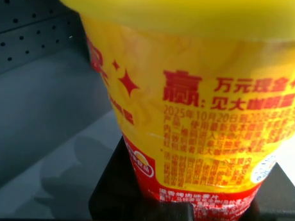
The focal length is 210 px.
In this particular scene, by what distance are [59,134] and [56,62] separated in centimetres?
13.6

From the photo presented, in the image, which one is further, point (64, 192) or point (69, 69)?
point (69, 69)

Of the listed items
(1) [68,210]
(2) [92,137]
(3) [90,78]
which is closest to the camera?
(1) [68,210]

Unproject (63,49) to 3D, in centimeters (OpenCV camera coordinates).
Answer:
(-13.6, -10.1, 35.9)

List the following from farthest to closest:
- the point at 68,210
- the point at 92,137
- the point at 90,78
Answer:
the point at 90,78 > the point at 92,137 > the point at 68,210

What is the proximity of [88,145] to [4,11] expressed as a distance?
0.188 metres

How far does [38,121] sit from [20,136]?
27mm

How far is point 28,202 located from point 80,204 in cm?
4.6

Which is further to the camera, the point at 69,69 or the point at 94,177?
the point at 69,69

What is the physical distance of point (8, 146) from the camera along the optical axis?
0.791 feet

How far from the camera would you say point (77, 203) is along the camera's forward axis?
21.5cm

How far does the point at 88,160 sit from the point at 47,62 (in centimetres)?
18.0

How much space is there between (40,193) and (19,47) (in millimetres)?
201

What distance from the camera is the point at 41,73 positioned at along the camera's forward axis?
12.62 inches

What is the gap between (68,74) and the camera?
1.080 feet

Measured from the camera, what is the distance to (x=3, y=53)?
29.3cm

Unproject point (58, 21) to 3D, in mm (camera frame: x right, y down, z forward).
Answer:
(-131, -132, 327)

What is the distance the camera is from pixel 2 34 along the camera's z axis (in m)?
0.280

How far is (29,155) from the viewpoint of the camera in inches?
9.37

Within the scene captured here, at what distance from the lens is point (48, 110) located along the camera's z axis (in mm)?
281

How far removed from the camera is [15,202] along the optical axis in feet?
0.679

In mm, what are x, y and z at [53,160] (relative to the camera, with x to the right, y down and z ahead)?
(-101, 55, 239)

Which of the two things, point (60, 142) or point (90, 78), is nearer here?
point (60, 142)
